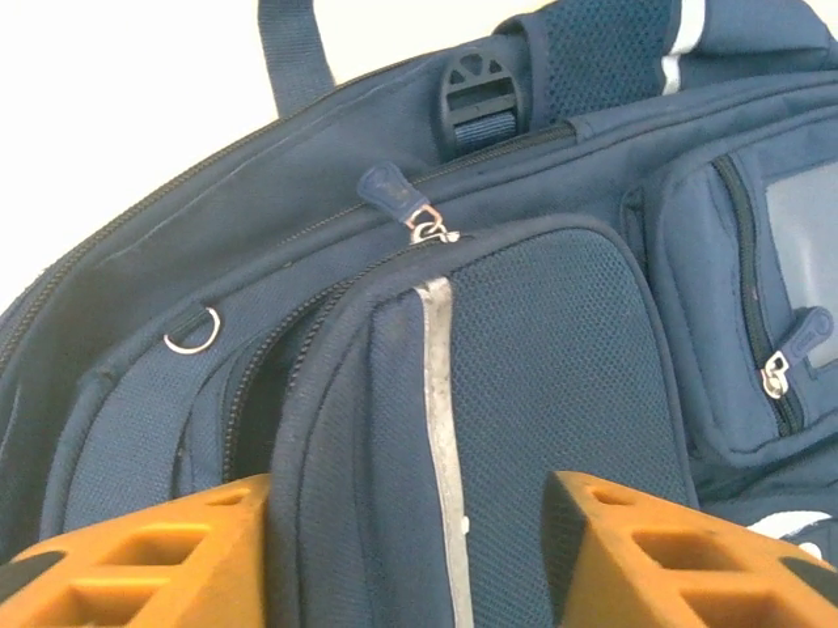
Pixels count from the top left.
Compute the distance along the gripper's forward axis from the finger tips to the navy strap seen at (297, 66).
Answer:
The navy strap seen at (297, 66) is 152 millimetres ahead.
pointing at the bag seen at (595, 169): required horizontal and vertical move
Answer:
57 millimetres right and 38 millimetres up.
How much more forward travel do the fingers need to be level with the bag seen at (595, 169)?
Answer:
Looks like 105 millimetres.
To grab the navy strap seen at (297, 66), do I steer left or right?
Answer:
Pretty sure it's left.
